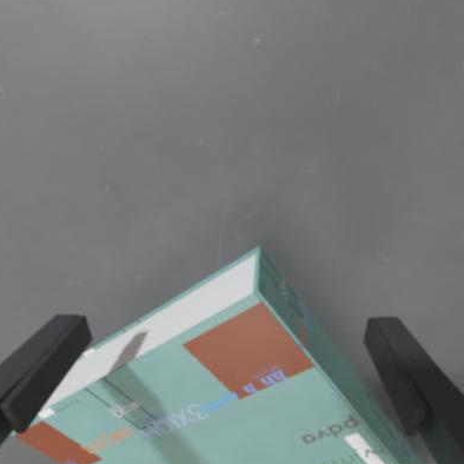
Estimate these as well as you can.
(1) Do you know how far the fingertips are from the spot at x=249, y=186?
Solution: About 5.5 centimetres.
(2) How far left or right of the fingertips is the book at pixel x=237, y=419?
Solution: Right 0.2 centimetres.
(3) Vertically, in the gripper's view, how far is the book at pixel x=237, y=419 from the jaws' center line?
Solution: Down 4.8 centimetres.
